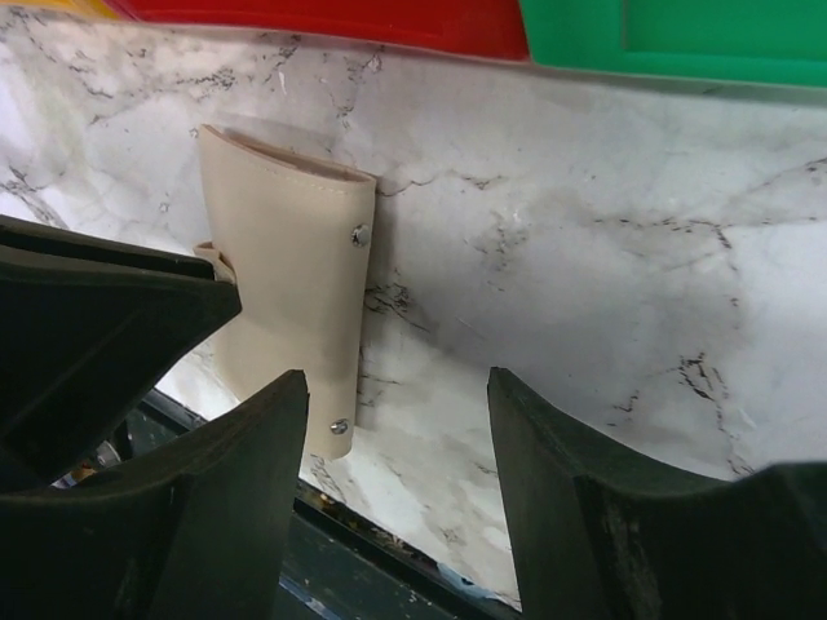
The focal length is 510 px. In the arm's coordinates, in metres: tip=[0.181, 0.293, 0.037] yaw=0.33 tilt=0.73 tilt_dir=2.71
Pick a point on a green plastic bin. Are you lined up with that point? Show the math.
Green plastic bin: at (672, 39)
Where the gripper would land if it went straight down: (437, 348)
Error right in the picture ≈ 0.063 m
Error up in the picture ≈ 0.084 m
Picture right, in the arm's axes = (cos(yaw), sin(yaw)) = (cos(0.33), sin(0.33)) = (0.946, 0.324)
Picture up, in the arm's axes = (-sin(yaw), cos(yaw)) = (-0.324, 0.946)
Move = error right × picture right + error up × picture up = 0.063 × (0.946, 0.324) + 0.084 × (-0.324, 0.946) = (0.032, 0.100) m
Target = tip + move = (0.181, 0.293) + (0.032, 0.100) = (0.213, 0.393) m
Length of the move = √(0.032² + 0.100²) = 0.105 m
Lined up (within 0.02 m)? 0.105 ≥ 0.02, so no
